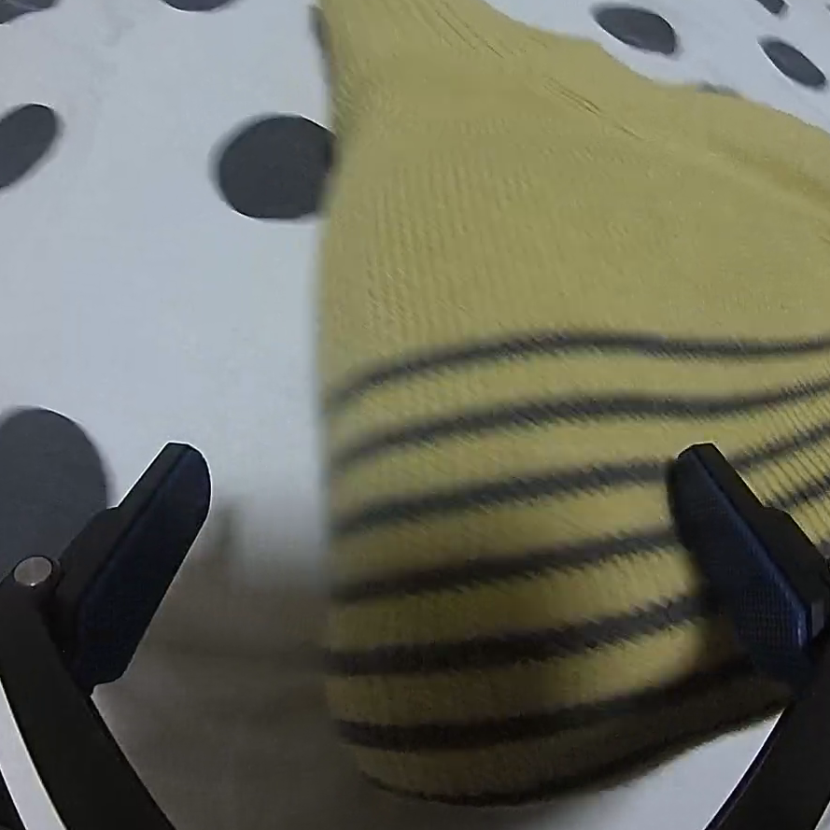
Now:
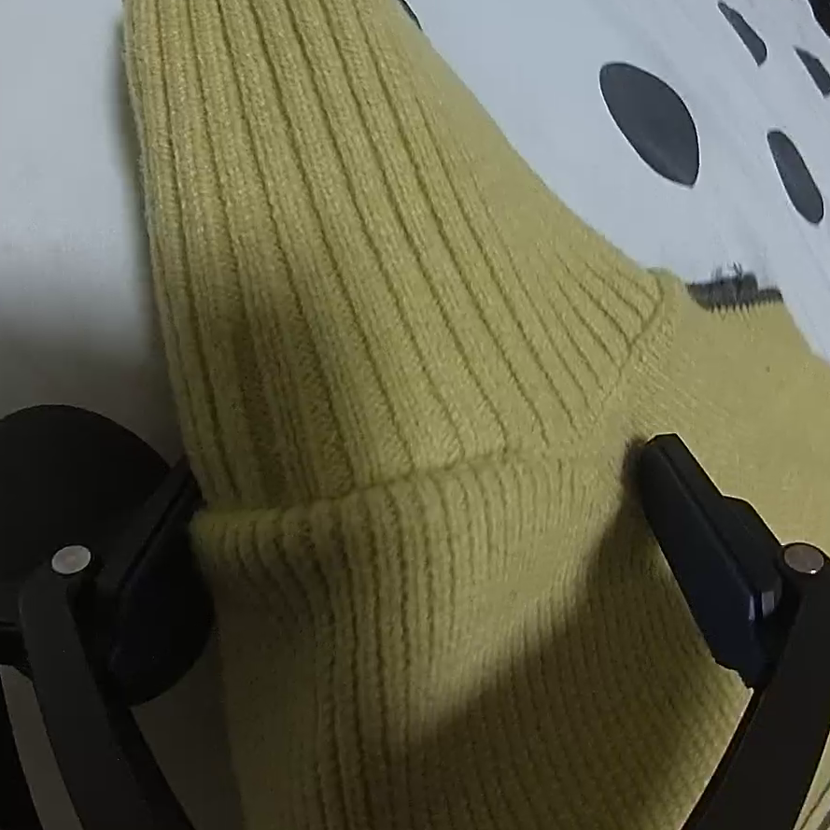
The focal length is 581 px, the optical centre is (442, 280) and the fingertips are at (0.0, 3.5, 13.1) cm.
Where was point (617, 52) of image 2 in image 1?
out of view
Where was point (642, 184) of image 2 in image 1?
[620, 49]
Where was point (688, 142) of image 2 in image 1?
[666, 36]
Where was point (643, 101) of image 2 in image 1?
[628, 18]
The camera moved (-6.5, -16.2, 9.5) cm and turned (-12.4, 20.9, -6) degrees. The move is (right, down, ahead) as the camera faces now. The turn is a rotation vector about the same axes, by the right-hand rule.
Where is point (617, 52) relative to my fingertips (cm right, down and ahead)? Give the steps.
In image 1: out of view, so can't triangulate
Estimated depth ≈ 23.3 cm
Right of the camera ≈ 7.7 cm
Down from the camera ≈ -10.0 cm
From the fingertips = (right, down, depth) − fingertips = (7.7, -10.0, 23.3) − (0.0, 3.5, 13.1) = (7.7, -13.5, 10.2) cm
Would closing now pinch that exact spot? no
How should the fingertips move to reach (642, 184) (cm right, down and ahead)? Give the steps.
In image 1: (620, 49)
Lens distortion: too large to triangulate
Estimated depth ≈ 20.5 cm
Right of the camera ≈ 7.5 cm
Down from the camera ≈ -3.6 cm
From the fingertips = (right, down, depth) − fingertips = (7.5, -3.6, 20.5) − (0.0, 3.5, 13.1) = (7.5, -7.1, 7.4) cm
Would closing now pinch that exact spot? no
